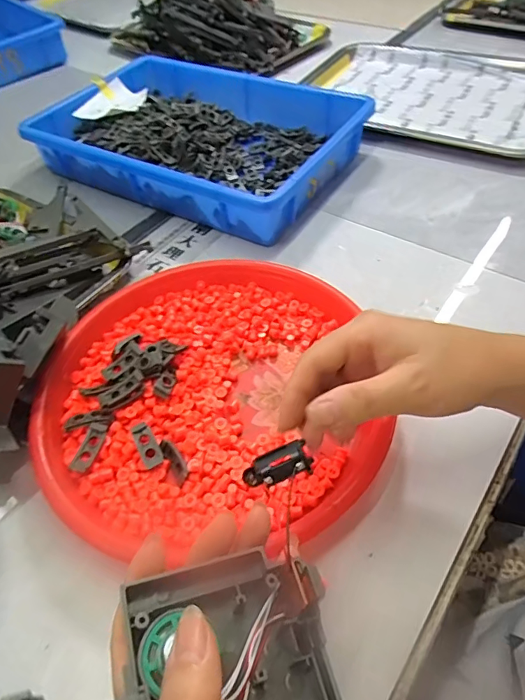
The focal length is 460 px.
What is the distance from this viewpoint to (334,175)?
0.55m

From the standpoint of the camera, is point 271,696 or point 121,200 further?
point 121,200

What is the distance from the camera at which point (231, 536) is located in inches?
7.91

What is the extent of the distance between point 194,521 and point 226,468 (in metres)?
0.04

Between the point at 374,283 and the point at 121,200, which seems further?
the point at 121,200

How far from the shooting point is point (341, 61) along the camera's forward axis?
29.26 inches

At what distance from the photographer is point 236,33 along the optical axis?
0.73 m

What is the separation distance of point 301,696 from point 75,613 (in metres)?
0.15

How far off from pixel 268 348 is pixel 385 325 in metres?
0.15

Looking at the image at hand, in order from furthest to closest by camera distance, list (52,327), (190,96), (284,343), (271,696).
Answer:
(190,96) > (284,343) > (52,327) > (271,696)

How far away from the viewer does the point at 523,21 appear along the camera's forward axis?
2.547ft

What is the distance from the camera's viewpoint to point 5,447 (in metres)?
0.29

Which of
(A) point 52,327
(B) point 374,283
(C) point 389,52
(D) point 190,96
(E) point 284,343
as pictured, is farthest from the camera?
(C) point 389,52

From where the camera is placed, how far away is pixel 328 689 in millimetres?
178

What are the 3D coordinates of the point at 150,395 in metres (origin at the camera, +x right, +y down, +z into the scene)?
(-0.083, 0.034, 0.342)

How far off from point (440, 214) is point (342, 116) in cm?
19.2

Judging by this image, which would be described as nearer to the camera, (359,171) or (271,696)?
(271,696)

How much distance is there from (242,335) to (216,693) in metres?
0.26

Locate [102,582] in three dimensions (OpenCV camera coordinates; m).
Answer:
(-0.097, 0.141, 0.280)

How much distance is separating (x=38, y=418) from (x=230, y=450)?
0.14 m

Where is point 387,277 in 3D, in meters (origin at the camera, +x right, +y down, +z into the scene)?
(0.120, -0.069, 0.440)

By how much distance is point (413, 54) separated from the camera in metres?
0.73

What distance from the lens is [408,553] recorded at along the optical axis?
28.5 cm
